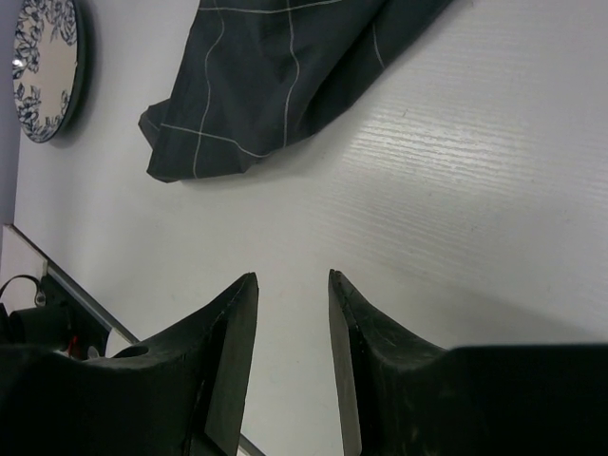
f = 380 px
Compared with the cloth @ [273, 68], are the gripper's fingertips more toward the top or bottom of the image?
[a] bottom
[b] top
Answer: [a] bottom
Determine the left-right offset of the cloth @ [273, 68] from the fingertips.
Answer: Left: 15mm.
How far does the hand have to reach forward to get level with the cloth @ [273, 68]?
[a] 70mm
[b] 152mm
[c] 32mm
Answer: [b] 152mm
